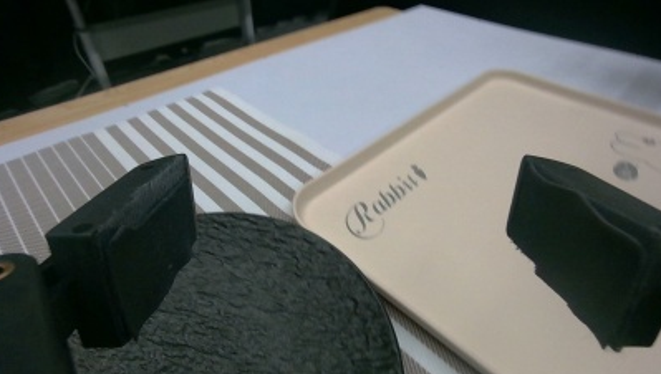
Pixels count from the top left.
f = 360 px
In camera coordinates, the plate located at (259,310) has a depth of 21 centimetres.
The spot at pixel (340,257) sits 23 centimetres from the camera.
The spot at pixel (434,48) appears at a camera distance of 57 centimetres.
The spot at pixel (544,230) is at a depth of 8 centimetres.
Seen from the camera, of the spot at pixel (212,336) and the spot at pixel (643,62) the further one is the spot at pixel (643,62).
